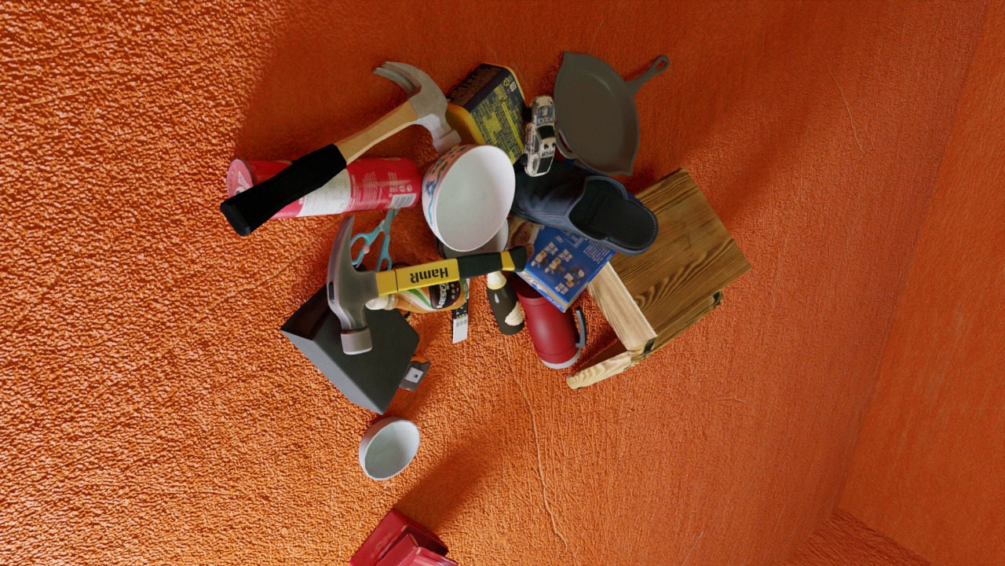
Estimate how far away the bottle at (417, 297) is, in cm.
101.5
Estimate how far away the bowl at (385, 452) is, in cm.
114.0
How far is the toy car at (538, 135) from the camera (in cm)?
101.2
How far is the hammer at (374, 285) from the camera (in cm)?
98.3
